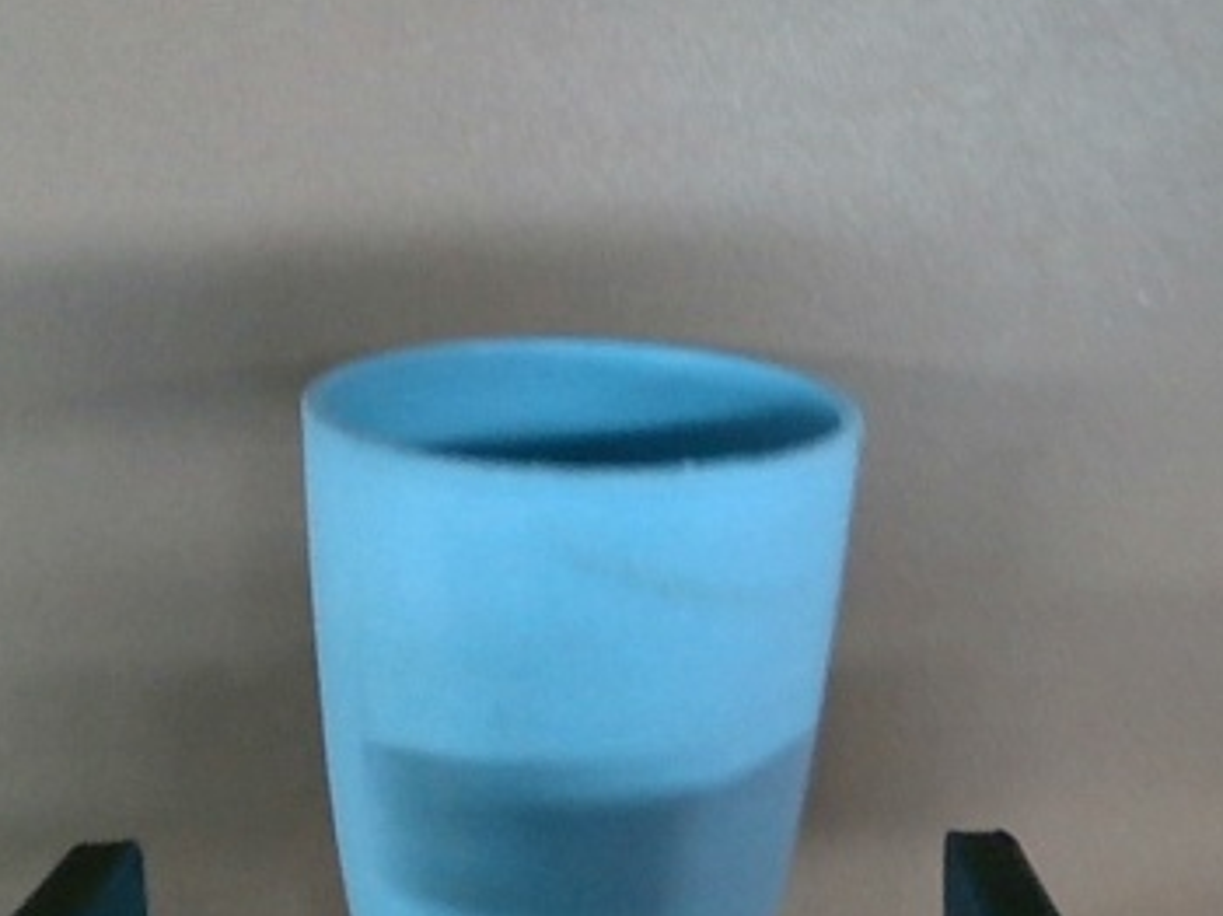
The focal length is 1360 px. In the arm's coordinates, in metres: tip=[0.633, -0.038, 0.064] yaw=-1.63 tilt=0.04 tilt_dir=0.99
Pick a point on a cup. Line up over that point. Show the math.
Cup: pixel (571, 728)
Going straight down, the gripper lands at: (552, 842)
Error right in the picture ≈ 0.003 m
Error up in the picture ≈ 0.015 m
Picture right, in the arm's axes = (cos(yaw), sin(yaw)) = (cos(-1.63), sin(-1.63)) = (-0.059, -0.998)
Picture up, in the arm's axes = (-sin(yaw), cos(yaw)) = (0.998, -0.059)
Move = error right × picture right + error up × picture up = 0.003 × (-0.059, -0.998) + 0.015 × (0.998, -0.059) = (0.015, -0.004) m
Goal = tip + move = (0.633, -0.038) + (0.015, -0.004) = (0.648, -0.042) m
Length of the move = √(0.015² + (-0.004)²) = 0.016 m
Lined up before the move (within 0.02 m)? 0.016 < 0.02, so yes
